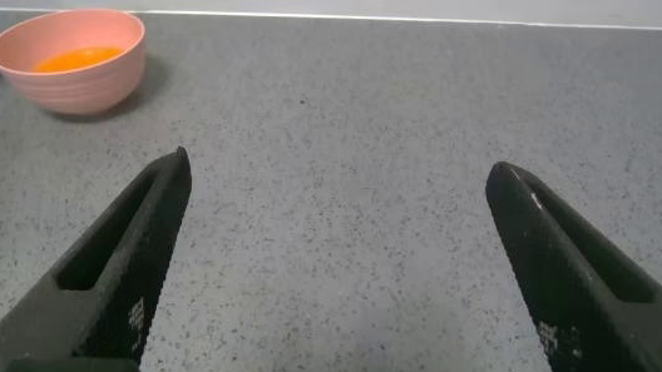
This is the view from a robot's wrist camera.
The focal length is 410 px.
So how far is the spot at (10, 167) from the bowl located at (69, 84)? 0.096 m
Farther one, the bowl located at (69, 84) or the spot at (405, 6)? the spot at (405, 6)
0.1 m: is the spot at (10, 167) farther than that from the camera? yes
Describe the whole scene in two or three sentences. A pink bowl with something orange inside sits at the upper left of a grey speckled surface. The rest of the surface is mostly empty, with a pale strip along the far edge. Black gripper fingers reach in from the lower corners.
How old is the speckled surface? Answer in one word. Unknown
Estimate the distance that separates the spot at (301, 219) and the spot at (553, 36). 0.505 m
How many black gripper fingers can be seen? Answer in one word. Two
